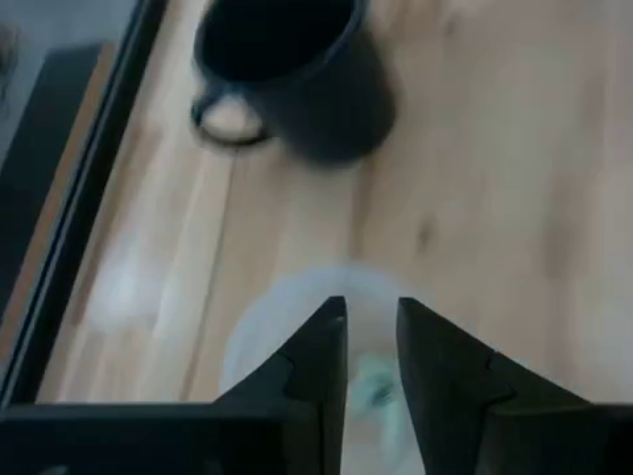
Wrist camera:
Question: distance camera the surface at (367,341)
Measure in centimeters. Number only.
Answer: 23.7

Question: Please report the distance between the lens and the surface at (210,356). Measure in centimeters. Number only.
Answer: 27.6

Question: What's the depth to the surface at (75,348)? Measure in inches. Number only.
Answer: 12.9

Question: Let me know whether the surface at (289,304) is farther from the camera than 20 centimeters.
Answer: Yes.

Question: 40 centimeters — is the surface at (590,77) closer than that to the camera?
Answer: Yes.

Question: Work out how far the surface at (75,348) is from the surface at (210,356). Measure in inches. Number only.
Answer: 4.9

